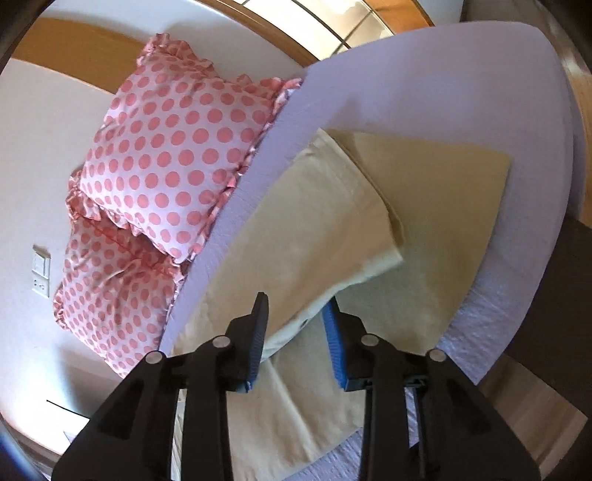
The pants at pixel (437, 207) and the spot at (224, 322) sit about 226 millimetres from each other.
The photo places the spot at (224, 322) at a depth of 230 millimetres.
The distance from the camera to the bed at pixel (425, 81) comes out to 139 millimetres.
From the viewpoint of this photo, the spot at (447, 186) is 104 millimetres away.
In camera coordinates, the pants at pixel (437, 207) have a depth of 107 millimetres.
